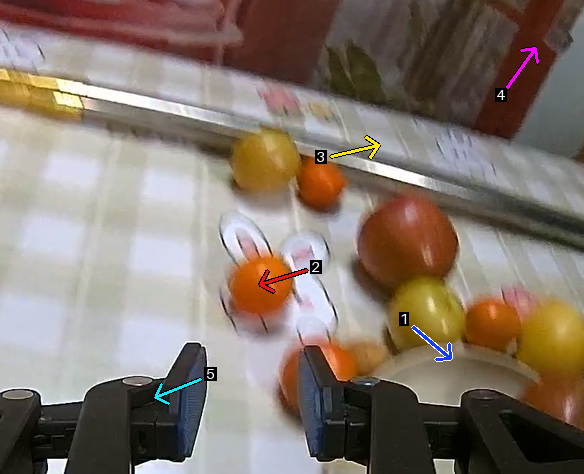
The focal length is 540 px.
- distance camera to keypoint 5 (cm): 10.9
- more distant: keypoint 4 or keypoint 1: keypoint 4
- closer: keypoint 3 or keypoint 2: keypoint 2
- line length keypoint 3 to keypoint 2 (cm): 26.4
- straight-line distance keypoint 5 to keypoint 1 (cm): 22.5
